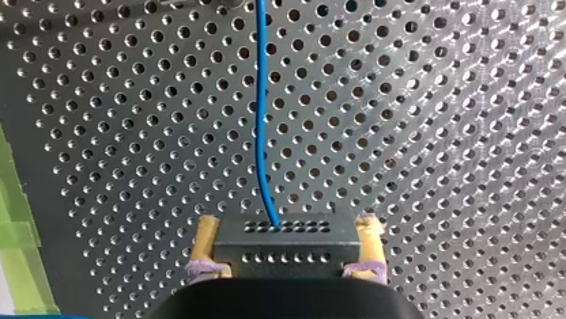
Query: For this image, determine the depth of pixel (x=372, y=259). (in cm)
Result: approximately 11.4 cm
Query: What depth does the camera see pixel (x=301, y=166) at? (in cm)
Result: approximately 33.1 cm
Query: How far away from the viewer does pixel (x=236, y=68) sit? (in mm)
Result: approximately 310 mm
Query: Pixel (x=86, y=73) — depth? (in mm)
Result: approximately 315 mm
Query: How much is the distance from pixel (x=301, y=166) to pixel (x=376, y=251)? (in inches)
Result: approximately 8.5 in
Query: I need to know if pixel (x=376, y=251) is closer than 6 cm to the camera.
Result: no
